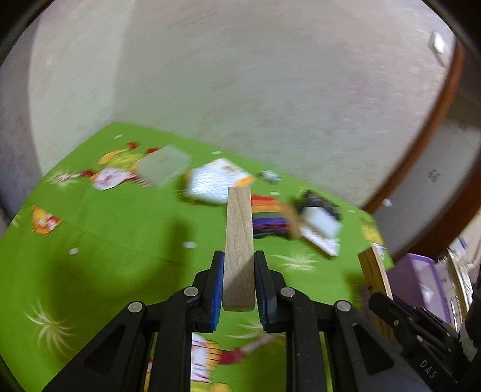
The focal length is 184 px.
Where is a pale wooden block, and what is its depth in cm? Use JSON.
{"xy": [238, 229], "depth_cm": 12.8}
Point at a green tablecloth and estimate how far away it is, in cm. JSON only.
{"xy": [119, 241], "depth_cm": 18.0}
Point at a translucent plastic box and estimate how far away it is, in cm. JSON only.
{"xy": [164, 164], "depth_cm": 25.8}
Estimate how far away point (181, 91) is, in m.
0.308
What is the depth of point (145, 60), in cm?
25.0
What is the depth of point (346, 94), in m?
0.287
